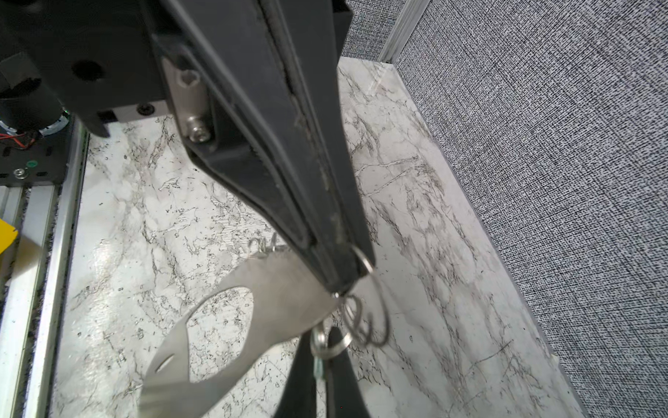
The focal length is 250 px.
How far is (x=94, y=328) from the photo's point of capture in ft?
0.867

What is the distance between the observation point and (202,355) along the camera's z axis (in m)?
0.289

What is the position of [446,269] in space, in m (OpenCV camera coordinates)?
(0.211, 0.105, 0.476)

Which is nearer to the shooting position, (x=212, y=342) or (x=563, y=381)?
(x=212, y=342)

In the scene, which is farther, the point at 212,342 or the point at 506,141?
the point at 506,141

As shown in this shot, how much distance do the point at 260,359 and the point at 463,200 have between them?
517 mm

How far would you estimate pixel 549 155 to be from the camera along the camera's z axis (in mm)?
485

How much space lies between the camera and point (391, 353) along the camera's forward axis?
371 mm

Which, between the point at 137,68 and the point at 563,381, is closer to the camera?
the point at 137,68

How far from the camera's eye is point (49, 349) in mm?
246

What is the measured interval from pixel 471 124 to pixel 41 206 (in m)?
0.791

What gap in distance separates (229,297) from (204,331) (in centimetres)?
4.4

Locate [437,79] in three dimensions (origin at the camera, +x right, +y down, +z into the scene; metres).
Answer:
(0.281, -0.333, 0.672)

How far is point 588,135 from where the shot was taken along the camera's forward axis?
43.6 centimetres

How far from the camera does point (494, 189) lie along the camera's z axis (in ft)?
1.891

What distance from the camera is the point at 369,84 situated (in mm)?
664

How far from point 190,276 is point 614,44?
710 mm

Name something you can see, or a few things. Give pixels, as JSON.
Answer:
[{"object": "keys", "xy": [318, 364]}]
